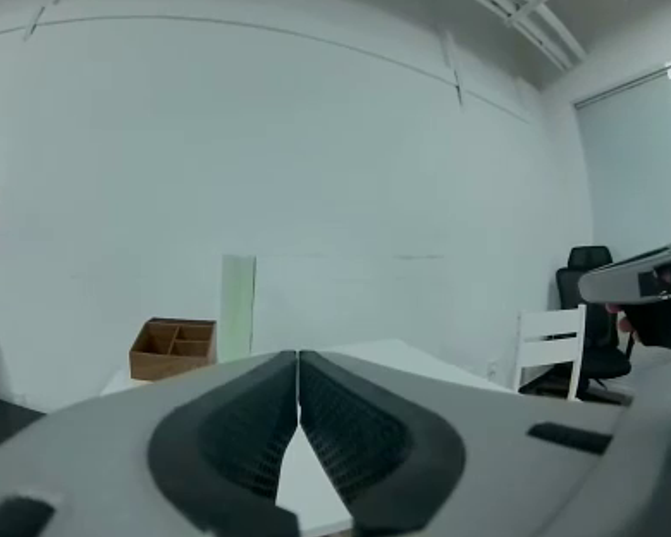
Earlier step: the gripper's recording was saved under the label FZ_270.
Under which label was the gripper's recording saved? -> The recording was saved under the label FZ_270.
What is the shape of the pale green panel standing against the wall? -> A tall, narrow rectangle
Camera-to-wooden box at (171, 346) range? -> The wooden box at (171, 346) has a depth from the camera of 23.3 inches.
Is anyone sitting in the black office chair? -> No, it's empty
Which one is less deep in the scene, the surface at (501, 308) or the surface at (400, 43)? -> Between the surface at (501, 308) and the surface at (400, 43), the one more in the foreground is the surface at (400, 43).
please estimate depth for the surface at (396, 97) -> Measured from the camera, the surface at (396, 97) is 46.1 inches away.
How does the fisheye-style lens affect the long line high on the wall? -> The lens distortion makes the line look curved.
